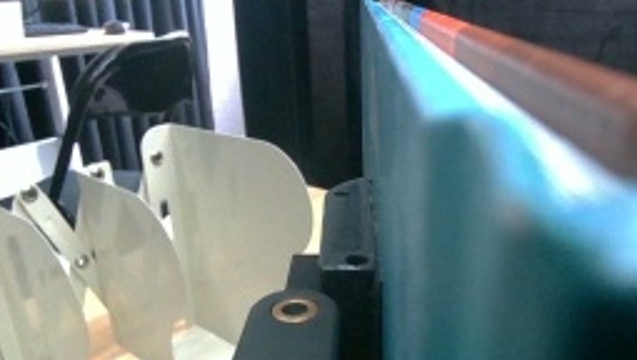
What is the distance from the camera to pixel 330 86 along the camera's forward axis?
5.660 ft

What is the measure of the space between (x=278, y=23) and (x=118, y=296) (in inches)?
50.65

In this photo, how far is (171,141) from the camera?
40.2 cm

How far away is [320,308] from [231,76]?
281.4 cm

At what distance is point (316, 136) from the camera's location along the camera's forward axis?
1.815m

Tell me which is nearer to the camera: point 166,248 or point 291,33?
point 166,248

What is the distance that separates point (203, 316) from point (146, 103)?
2.661 feet

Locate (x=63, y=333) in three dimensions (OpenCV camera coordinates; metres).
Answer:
(-0.138, 0.084, 0.298)

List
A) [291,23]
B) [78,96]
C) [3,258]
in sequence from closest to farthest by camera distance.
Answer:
1. [3,258]
2. [78,96]
3. [291,23]

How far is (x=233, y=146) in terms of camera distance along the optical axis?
0.362 meters

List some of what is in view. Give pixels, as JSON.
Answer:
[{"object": "rack", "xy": [71, 271]}, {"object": "book", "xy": [570, 283]}]

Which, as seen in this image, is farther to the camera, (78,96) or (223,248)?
(78,96)

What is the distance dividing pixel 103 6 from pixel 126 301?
210.9 cm

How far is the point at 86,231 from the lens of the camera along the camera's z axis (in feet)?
1.216

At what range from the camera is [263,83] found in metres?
1.623

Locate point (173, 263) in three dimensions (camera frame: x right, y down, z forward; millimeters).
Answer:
(-83, 49, 318)

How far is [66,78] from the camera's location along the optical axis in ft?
6.588

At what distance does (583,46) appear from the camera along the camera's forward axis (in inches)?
47.00
